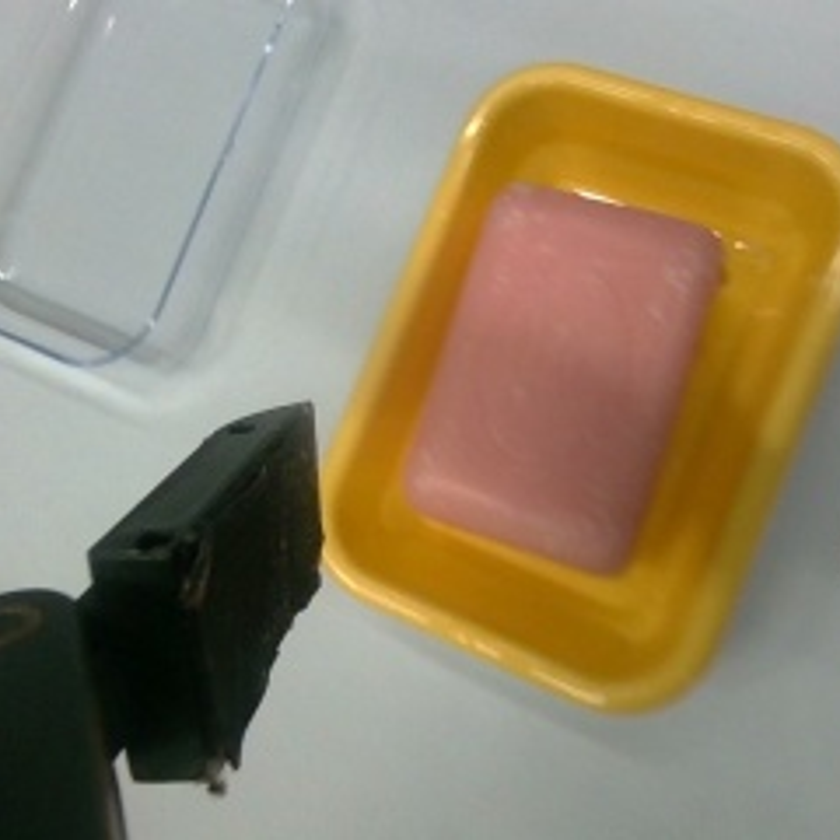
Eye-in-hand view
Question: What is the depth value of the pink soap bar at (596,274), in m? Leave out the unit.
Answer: 0.160

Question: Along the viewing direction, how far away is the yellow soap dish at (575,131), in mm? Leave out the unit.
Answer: 180

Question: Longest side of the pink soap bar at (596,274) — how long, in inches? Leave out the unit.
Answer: 2.9

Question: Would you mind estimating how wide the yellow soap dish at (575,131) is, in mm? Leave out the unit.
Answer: 92

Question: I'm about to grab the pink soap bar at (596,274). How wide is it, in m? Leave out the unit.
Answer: 0.052

